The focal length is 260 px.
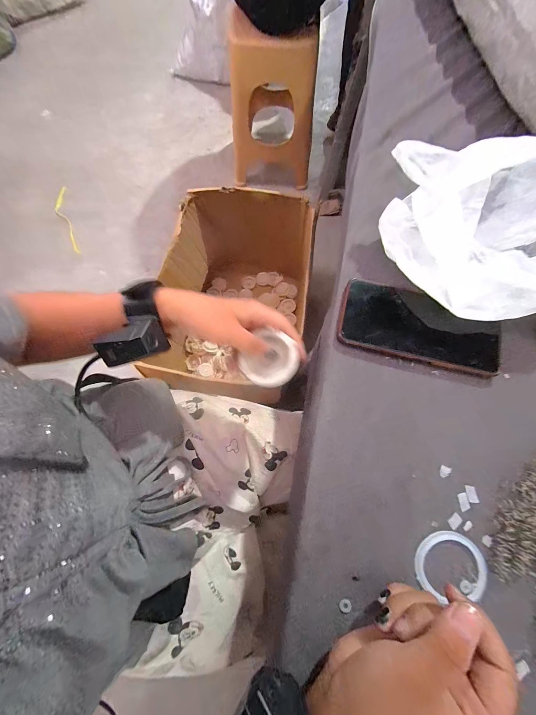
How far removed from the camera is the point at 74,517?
0.170m

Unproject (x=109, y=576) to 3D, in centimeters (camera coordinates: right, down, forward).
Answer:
(-12.2, 16.9, 19.9)

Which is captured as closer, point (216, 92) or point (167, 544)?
point (167, 544)

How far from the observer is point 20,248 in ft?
3.807

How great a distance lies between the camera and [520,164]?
251 mm

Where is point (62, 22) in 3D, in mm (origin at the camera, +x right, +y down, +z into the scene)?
(-1251, -2042, 1567)

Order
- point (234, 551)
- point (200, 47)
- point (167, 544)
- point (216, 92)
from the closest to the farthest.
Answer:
1. point (167, 544)
2. point (234, 551)
3. point (200, 47)
4. point (216, 92)

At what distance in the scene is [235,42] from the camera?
0.789 meters

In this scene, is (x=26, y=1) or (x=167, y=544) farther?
(x=26, y=1)

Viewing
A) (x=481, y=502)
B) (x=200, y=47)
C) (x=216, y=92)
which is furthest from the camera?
(x=216, y=92)

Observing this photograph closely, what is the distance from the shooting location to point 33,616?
0.490ft

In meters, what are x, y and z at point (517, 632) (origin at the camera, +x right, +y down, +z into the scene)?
(0.201, 0.221, 0.207)

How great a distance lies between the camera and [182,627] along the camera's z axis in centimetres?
30.9

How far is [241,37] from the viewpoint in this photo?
0.787 m

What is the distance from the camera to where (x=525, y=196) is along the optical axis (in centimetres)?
25.7

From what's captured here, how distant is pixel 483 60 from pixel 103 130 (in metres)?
1.667

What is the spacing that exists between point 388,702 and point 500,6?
28.15 inches

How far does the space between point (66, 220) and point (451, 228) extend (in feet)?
4.896

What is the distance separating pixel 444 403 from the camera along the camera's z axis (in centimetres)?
26.0

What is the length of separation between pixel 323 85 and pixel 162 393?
174.2 centimetres

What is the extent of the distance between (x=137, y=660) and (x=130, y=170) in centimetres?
177.3

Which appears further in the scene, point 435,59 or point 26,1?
point 26,1

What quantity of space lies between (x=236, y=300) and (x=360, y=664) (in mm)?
282
